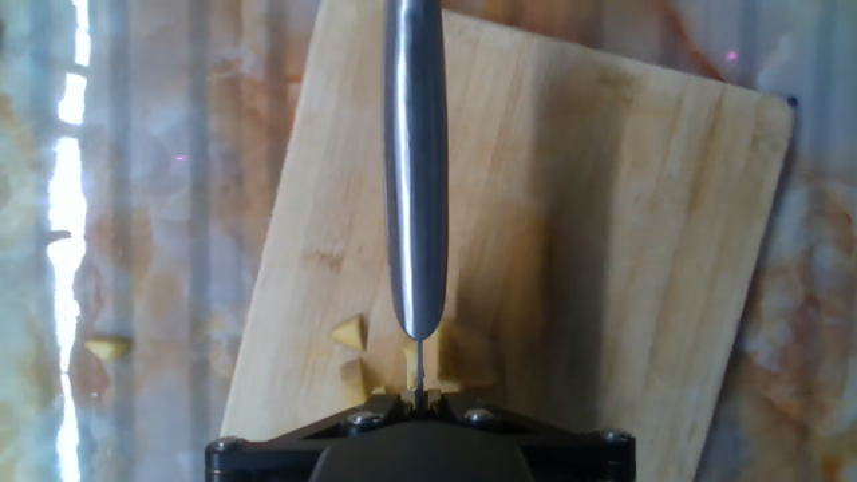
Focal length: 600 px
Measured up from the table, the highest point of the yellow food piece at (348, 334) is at 1.7 cm.
